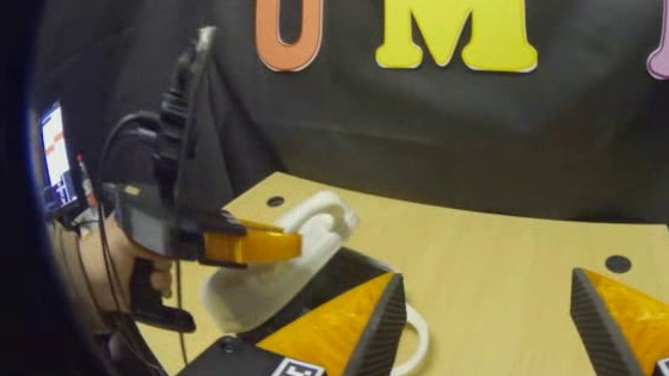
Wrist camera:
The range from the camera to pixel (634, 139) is 568 millimetres.
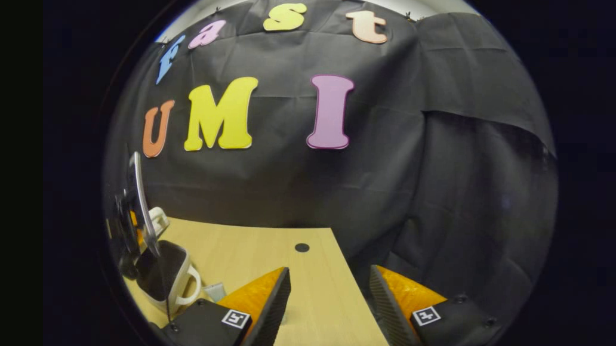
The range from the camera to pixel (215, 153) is 684 millimetres.
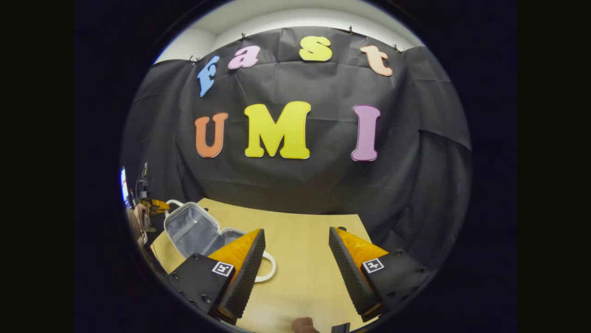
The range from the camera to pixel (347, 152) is 690 millimetres.
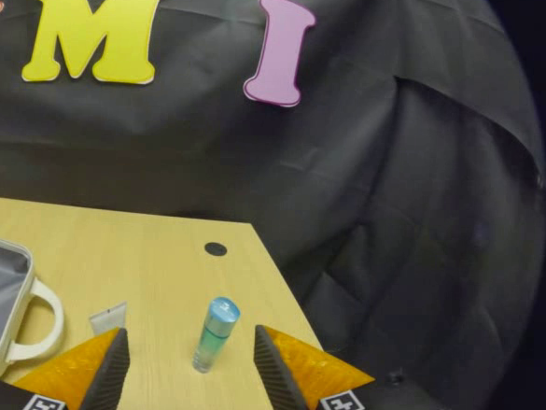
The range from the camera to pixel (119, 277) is 508 millimetres.
